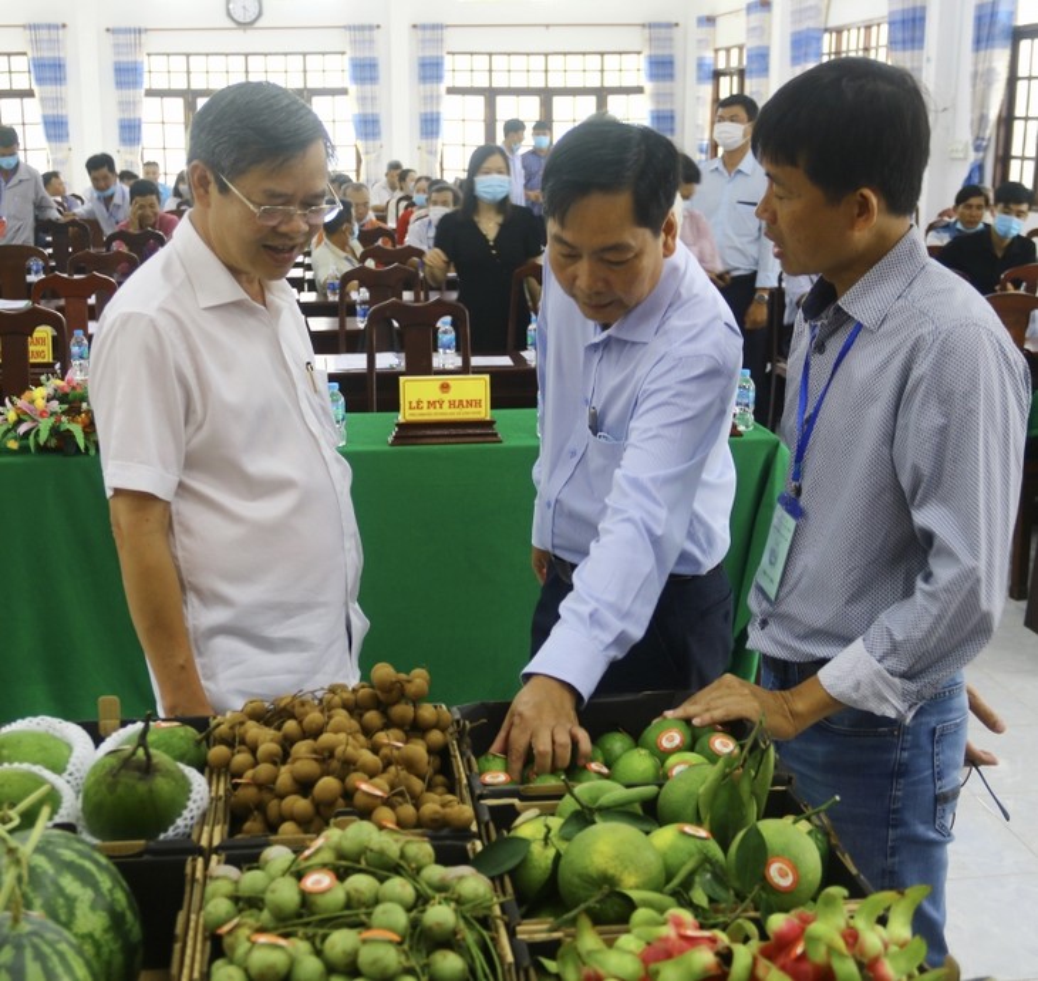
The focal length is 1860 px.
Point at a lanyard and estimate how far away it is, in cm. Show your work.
Location: (802, 404)
Opposite edges: (794, 494), (859, 320)
Size in pixels = sqrt((859 - 794)**2 + (494 - 320)**2) = 186 px
Actual size ~ 21.2 cm
Depth = focal length * actual size / size in pixels = 1860 * 21.2 / 186 = 212.0 cm
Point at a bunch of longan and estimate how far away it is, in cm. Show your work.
Location: (339, 757)
Opposite edges: (211, 765), (444, 754)
Size in pixels = sqrt((444 - 211)**2 + (765 - 754)**2) = 233 px
Actual size ~ 23.8 cm
Depth = focal length * actual size / size in pixels = 1860 * 23.8 / 233 = 190.0 cm
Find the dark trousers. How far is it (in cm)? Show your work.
Location: (666, 639)
Opposite edges: (532, 624), (731, 639)
Size in pixels = sqrt((731 - 532)**2 + (639 - 624)**2) = 200 px
Actual size ~ 27.4 cm
Depth = focal length * actual size / size in pixels = 1860 * 27.4 / 200 = 254.8 cm
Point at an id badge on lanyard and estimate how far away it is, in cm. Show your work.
Location: (792, 496)
Opposite edges: (767, 596), (858, 323)
Size in pixels = sqrt((858 - 767)**2 + (596 - 323)**2) = 288 px
Actual size ~ 33.3 cm
Depth = focal length * actual size / size in pixels = 1860 * 33.3 / 288 = 215.1 cm
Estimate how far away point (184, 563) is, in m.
2.269
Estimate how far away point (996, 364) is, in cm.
194.3
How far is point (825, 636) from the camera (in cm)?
209.8
